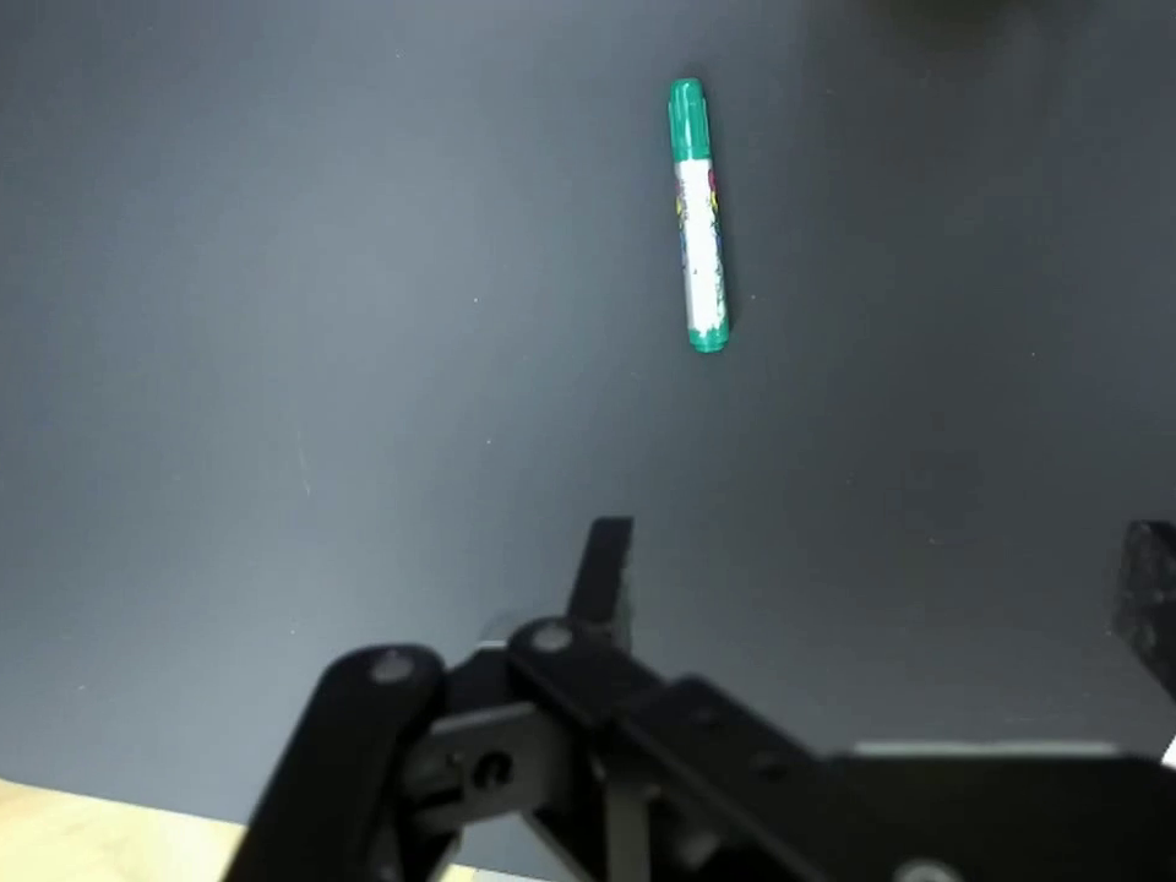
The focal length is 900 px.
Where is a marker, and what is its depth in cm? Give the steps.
Position in the image: (700, 218)
Edges: (684, 78), (710, 351)
Size in the image = sqrt((710 - 684)^2 + (351 - 78)^2) = 274 px
Physical size ≈ 11.9 cm
Depth = focal length * physical size / size in the image = 900 * 11.9 / 274 = 39.1 cm
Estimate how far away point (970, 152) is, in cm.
41.9
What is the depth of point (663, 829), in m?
0.098
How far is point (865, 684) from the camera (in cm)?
52.0
